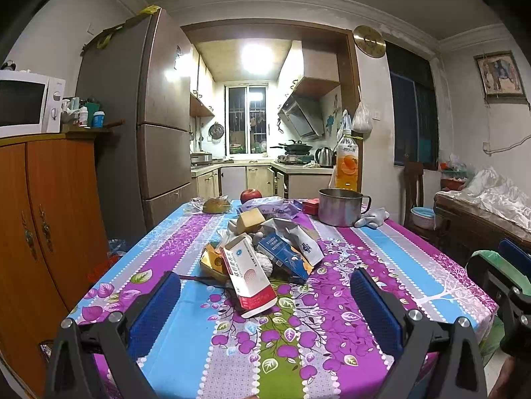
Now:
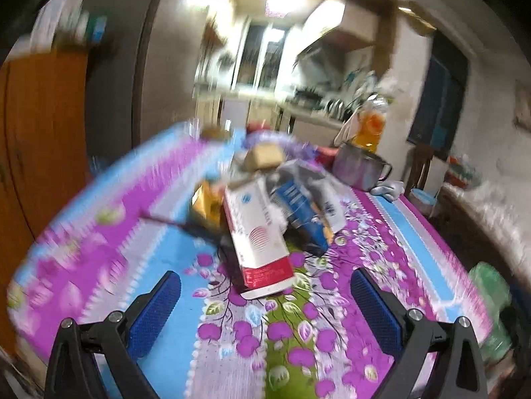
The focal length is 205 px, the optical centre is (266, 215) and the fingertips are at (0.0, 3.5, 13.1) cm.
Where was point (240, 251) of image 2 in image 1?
[236, 286]
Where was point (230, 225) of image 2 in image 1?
[229, 271]
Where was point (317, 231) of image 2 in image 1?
[297, 266]
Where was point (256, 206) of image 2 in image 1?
[246, 255]
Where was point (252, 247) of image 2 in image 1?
[246, 284]
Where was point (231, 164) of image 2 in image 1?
[227, 229]
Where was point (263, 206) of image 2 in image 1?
[250, 255]
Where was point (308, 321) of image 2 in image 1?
[292, 328]
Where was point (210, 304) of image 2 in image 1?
[220, 324]
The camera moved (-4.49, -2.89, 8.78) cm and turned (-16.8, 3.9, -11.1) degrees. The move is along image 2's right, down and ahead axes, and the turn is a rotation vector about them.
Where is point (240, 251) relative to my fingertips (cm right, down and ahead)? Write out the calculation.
In image 1: (236, 286)
Lens distortion: too large to triangulate
Depth by eye ≈ 19.3 cm
Right of the camera ≈ -2.6 cm
Down from the camera ≈ 3.4 cm
From the fingertips = (right, down, depth) − fingertips = (-2.6, 3.4, 19.3) − (0.0, 3.5, 13.1) = (-2.6, -0.1, 6.2) cm
Would the fingertips close on that exact spot? no
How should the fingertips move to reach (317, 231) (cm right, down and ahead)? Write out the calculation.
In image 1: (297, 266)
Lens distortion: small
With the camera's turn undone = (297, 266) rotated by (16.8, -3.9, 11.1) degrees = (278, 209)
Disparity in x = 278 − 317 = -39 px
Pixels from centre = 278 − 266 = 12 px
Depth = (focal length × move right − pixels from centre × move ahead) ÷ disparity = (205 × (-4.49) − 12 × 8.78) ÷ (-39) = (-920.45 − 105.36) ÷ (-39) = -1025.81 ÷ (-39) = 26.3 cm
Right of the camera ≈ 6.7 cm
Down from the camera ≈ 2.0 cm
From the fingertips = (right, down, depth) − fingertips = (6.7, 2.0, 26.3) − (0.0, 3.5, 13.1) = (6.7, -1.5, 13.2) cm
Would the fingertips close on that exact spot? no
